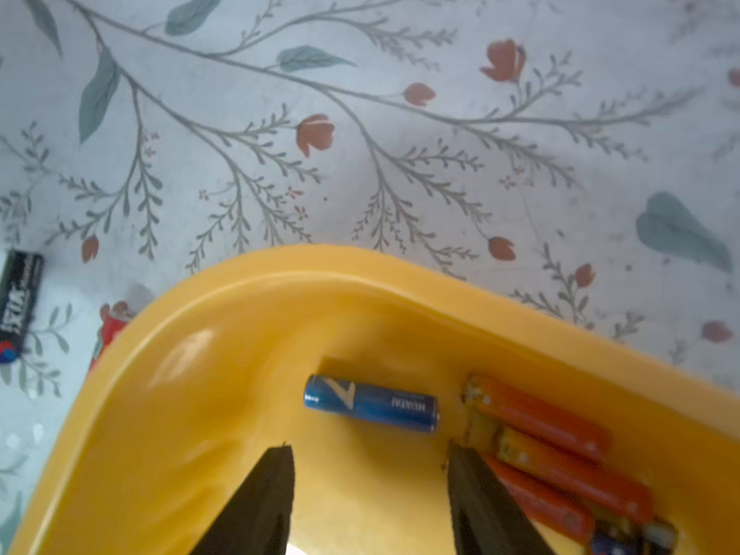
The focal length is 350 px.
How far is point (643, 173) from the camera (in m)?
0.12
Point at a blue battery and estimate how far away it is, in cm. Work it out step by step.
Pixel: (375, 403)
Opposite edges: (304, 390), (438, 416)
Apparent size = √((438 - 304)² + (416 - 390)²) = 136 px
True size ≈ 4.3 cm
Distance = focal length × true size / apparent size = 350 × 4.3 / 136 = 11.1 cm
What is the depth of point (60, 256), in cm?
14.8
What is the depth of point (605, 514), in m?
0.11
